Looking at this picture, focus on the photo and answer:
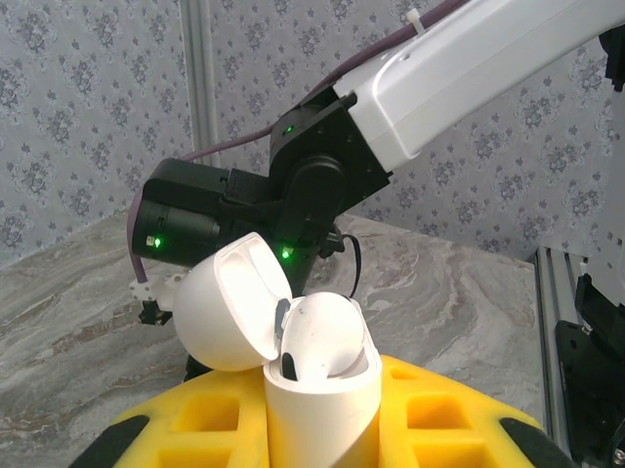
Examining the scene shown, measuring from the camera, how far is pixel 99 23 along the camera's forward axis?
23.78 inches

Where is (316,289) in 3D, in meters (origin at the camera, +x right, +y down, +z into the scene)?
(0.009, 0.078, 0.545)

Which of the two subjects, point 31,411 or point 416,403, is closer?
point 416,403

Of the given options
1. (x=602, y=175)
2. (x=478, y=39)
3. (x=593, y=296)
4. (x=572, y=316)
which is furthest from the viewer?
(x=602, y=175)

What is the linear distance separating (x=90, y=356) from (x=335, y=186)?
365mm

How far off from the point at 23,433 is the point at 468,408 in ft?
1.395

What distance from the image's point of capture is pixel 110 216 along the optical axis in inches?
26.52

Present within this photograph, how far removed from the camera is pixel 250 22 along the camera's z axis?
679 millimetres

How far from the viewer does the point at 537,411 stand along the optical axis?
0.397 metres

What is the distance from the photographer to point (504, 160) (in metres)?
0.648

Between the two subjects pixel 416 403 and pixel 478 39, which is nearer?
pixel 416 403

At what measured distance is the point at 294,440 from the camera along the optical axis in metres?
0.061

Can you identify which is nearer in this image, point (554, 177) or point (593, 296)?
point (593, 296)

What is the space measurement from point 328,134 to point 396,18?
479 millimetres

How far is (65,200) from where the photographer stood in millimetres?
636

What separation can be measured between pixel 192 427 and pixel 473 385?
0.430m

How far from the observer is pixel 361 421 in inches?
2.38

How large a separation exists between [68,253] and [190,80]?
0.413 metres

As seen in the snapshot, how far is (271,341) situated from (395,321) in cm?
45.8

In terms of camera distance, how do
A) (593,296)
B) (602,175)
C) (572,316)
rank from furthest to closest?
1. (602,175)
2. (572,316)
3. (593,296)

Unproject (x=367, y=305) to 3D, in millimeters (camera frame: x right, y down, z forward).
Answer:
(78, 98, 524)

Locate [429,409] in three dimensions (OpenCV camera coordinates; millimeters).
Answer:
(21, 32, 69)

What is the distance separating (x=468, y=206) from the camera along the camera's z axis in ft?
2.332
